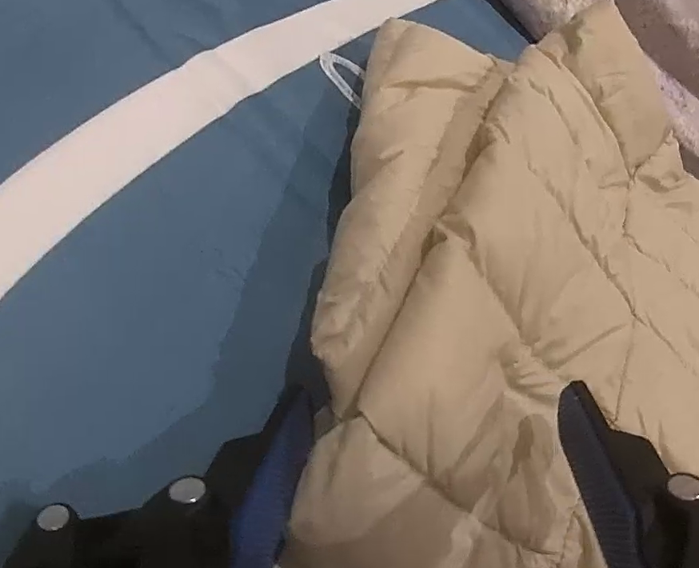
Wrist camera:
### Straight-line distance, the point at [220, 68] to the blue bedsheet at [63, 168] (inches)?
3.0

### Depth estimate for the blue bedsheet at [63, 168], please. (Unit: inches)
5.2

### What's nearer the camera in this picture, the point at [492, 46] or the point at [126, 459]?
point at [126, 459]

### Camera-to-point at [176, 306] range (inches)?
5.4

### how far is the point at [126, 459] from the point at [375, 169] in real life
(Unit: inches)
4.4

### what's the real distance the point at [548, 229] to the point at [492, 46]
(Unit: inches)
8.8

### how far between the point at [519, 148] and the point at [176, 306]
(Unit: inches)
4.6

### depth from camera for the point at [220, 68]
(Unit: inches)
6.9

